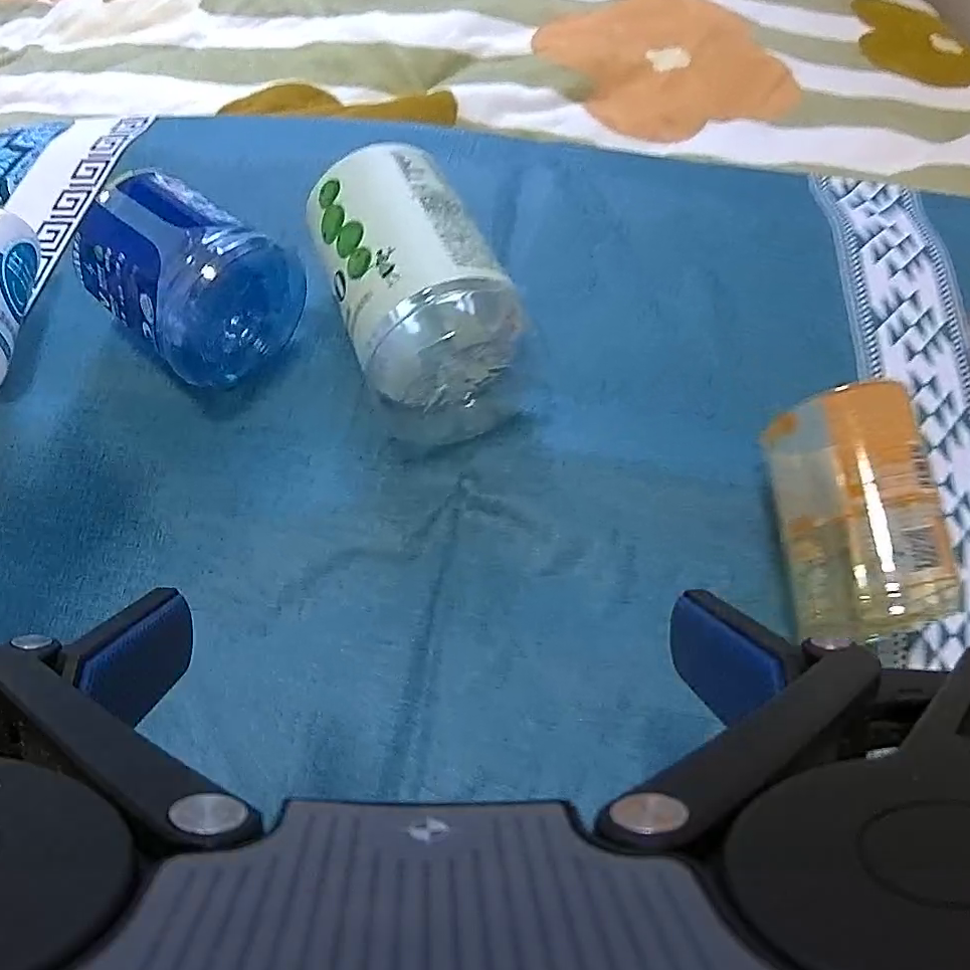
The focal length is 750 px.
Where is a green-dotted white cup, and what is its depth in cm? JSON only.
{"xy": [415, 296], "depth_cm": 24.6}
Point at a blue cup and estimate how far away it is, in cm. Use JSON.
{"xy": [195, 296], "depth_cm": 26.4}
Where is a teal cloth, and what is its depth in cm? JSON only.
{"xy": [436, 524], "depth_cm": 27.1}
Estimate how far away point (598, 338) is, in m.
0.308
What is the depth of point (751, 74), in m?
0.688
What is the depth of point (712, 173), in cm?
36.5
